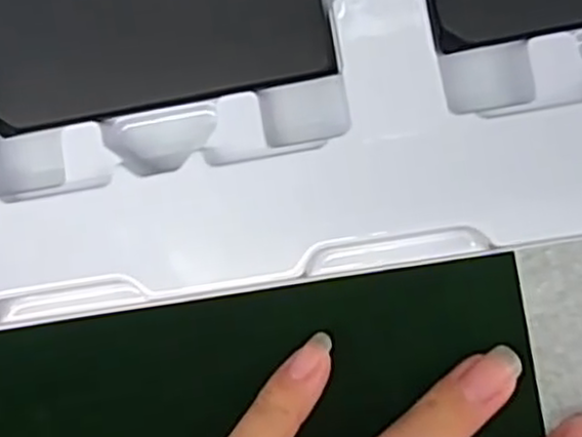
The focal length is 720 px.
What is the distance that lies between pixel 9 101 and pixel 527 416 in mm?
147

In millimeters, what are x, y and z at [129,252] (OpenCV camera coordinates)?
(-33, 7, 148)

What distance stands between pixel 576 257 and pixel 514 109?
2.37 inches

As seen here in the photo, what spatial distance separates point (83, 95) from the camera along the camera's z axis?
0.522ft

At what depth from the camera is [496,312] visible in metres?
0.190

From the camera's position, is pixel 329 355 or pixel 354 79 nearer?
pixel 354 79

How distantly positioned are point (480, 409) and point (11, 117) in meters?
0.130

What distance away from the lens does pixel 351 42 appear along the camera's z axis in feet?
0.465

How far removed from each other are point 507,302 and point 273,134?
79 millimetres

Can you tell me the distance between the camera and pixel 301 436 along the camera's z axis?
18.7 centimetres

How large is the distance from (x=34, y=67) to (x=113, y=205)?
0.126 feet

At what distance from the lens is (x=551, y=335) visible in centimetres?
18.9

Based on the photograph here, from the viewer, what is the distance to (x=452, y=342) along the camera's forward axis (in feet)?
0.623

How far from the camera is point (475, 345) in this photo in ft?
0.622

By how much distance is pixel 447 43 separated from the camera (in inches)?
5.86

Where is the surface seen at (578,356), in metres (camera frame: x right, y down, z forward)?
(0.072, 0.034, 0.188)

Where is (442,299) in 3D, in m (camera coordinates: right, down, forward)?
(0.038, 0.020, 0.190)

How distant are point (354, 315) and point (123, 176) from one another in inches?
2.91

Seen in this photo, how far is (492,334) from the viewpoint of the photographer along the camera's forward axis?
0.622 ft
